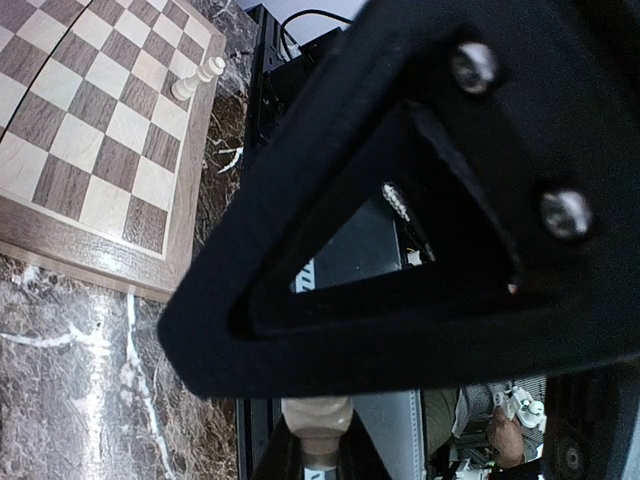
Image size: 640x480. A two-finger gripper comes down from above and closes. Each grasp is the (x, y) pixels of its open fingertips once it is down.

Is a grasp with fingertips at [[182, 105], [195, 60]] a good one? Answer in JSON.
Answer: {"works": true}

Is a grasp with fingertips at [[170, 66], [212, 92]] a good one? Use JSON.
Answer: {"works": true}

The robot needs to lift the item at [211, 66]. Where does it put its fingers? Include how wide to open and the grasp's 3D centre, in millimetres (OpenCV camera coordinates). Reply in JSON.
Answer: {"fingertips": [[190, 100], [192, 66]], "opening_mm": 36, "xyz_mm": [-93, -122, 235]}

